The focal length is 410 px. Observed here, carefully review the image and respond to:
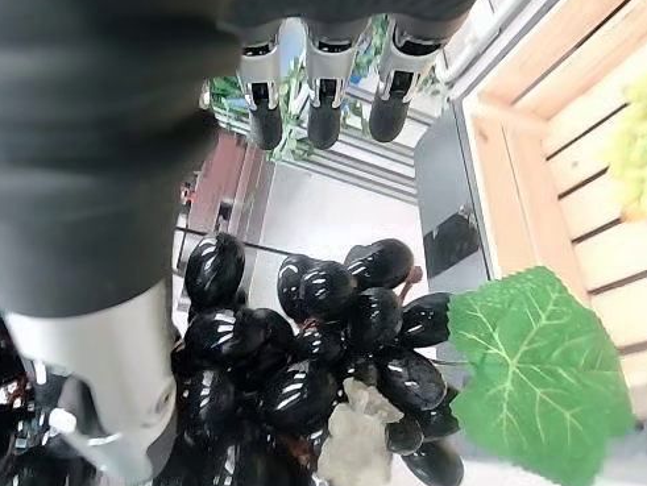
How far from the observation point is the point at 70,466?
0.12m

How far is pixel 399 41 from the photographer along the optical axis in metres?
0.14

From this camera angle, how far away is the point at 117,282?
65 millimetres

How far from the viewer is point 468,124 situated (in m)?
0.60

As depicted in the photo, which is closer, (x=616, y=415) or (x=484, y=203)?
(x=616, y=415)

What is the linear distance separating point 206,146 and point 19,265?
0.110 ft

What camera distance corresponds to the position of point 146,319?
2.86 inches

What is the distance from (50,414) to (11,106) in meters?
0.06

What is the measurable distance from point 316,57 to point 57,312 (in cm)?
14.0

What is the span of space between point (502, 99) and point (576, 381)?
569mm

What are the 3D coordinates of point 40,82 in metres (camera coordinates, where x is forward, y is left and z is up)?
(0.043, 0.032, 0.018)

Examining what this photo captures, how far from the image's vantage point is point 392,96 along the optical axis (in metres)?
0.17

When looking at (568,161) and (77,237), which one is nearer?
(77,237)

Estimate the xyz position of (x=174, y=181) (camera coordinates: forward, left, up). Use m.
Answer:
(0.062, 0.023, 0.010)

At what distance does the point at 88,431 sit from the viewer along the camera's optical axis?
0.250ft

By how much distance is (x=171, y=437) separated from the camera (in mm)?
93

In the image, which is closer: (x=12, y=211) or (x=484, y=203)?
(x=12, y=211)

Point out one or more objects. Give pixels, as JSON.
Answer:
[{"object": "green leaf", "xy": [538, 368]}]
